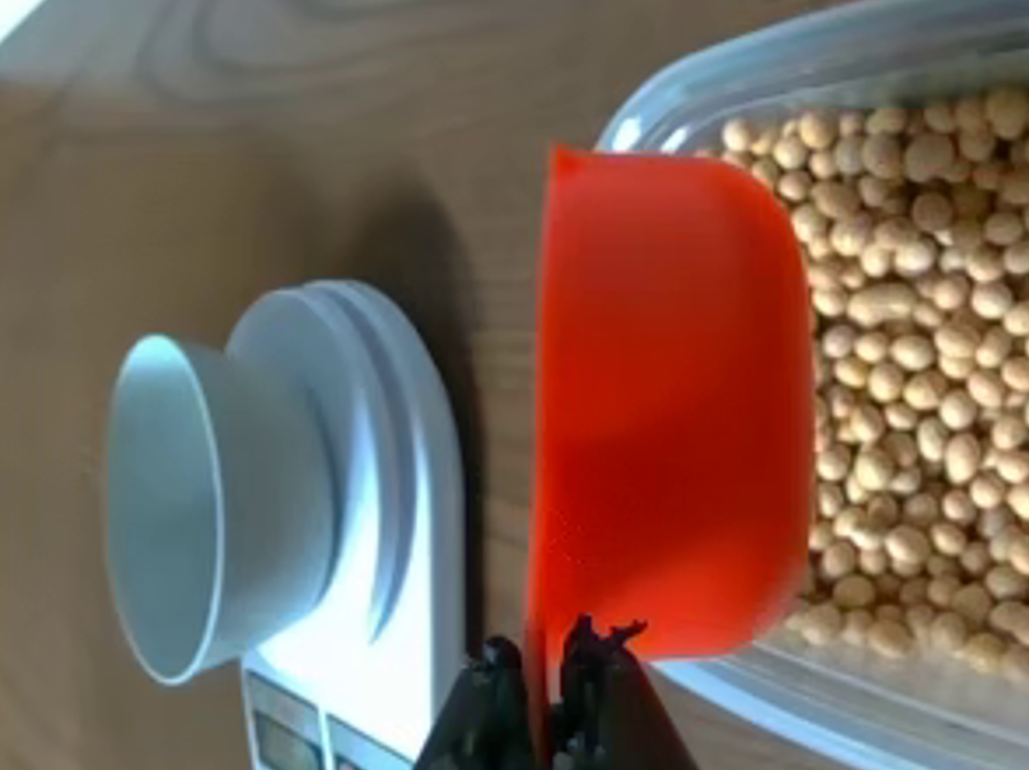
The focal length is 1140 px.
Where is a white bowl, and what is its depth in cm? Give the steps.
Pixel: (222, 481)
Endpoints: (220, 355), (220, 663)
Span in pixels = 663 - 355 = 308 px
True span ≈ 9.8 cm
Depth = focal length · true span / span in pixels = 1140 · 9.8 / 308 = 36.3 cm
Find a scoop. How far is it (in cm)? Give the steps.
Pixel: (673, 306)
Endpoints: (663, 655), (688, 159)
Span in pixels = √((688 - 663)² + (655 - 159)²) = 497 px
True span ≈ 5.6 cm
Depth = focal length · true span / span in pixels = 1140 · 5.6 / 497 = 12.8 cm
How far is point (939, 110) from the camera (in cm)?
18.4
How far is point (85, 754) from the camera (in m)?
0.76
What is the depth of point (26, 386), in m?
0.89
